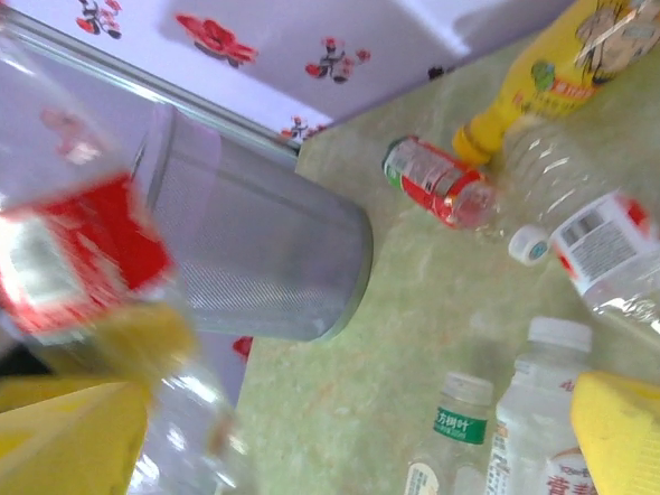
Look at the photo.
Relative to the gripper, the yellow bottle @ x=630, y=10 is on the right.
The camera sees the yellow bottle @ x=630, y=10 at a depth of 0.30 m.
The gap from the gripper tips to the white cap @ x=553, y=332 is around 0.25 m.
